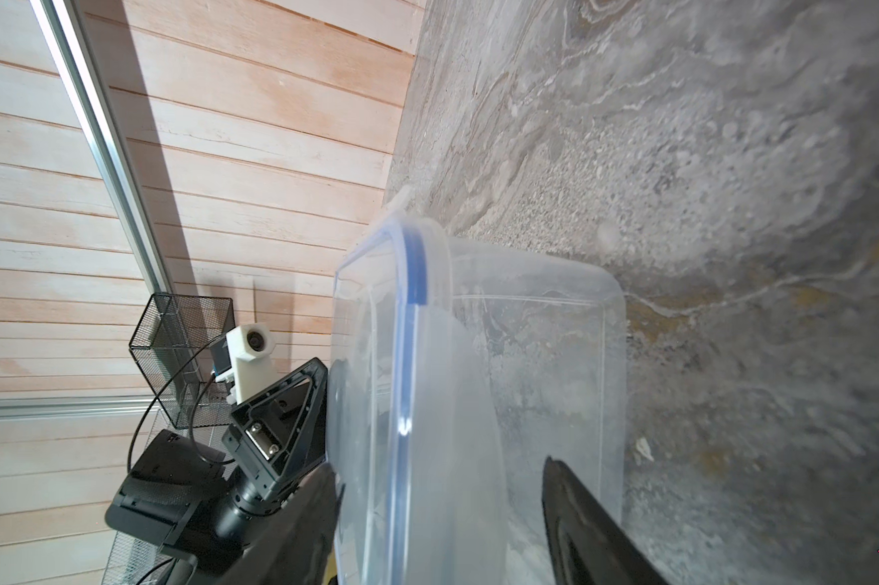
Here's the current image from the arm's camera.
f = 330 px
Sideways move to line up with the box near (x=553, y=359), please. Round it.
The lateral shift required before the jaws line up with the box near (x=553, y=359) is 5cm right.
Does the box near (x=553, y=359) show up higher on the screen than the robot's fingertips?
Yep.
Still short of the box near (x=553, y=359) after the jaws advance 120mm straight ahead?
nope
